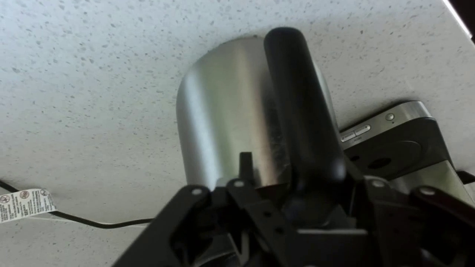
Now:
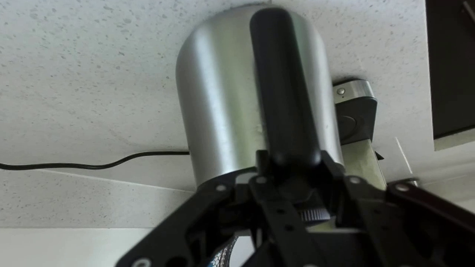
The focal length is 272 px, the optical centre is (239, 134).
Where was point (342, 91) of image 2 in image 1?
[391, 116]
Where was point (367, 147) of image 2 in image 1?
[446, 169]
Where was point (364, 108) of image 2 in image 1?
[424, 129]
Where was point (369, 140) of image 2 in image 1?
[447, 161]
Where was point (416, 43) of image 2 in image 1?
[464, 53]
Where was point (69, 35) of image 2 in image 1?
[136, 117]
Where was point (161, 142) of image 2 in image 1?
hidden
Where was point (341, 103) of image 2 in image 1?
[393, 129]
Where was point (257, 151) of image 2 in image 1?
moved
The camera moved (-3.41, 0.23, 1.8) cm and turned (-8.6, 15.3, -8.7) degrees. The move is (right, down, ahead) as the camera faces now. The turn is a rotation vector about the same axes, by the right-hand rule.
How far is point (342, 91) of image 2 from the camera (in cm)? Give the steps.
Match in image 1: (391, 116)
Lens distortion: small
With the camera's turn undone = (391, 116) rotated by (8.6, -15.3, 8.7) degrees = (312, 94)
Shift in x = 312 - 342 = -30 px
Pixels from centre = 312 - 239 = 73 px
Depth = (focal length × move right - pixels from centre × move ahead) / shift = (272 × (-3.41) - 73 × 1.8) / (-30) = (-927.52 - 131.4) / (-30) = -1058.92 / (-30) = 35.3 cm
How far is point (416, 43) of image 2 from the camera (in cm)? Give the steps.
Match in image 1: (464, 53)
Lens distortion: small
With the camera's turn undone = (464, 53) rotated by (8.6, -15.3, 8.7) degrees = (379, 50)
Shift in x = 379 - 416 = -37 px
Pixels from centre = 379 - 239 = 140 px
Depth = (focal length × move right - pixels from centre × move ahead) / shift = (272 × (-3.41) - 140 × 1.8) / (-37) = (-927.52 - 252) / (-37) = -1179.52 / (-37) = 31.9 cm
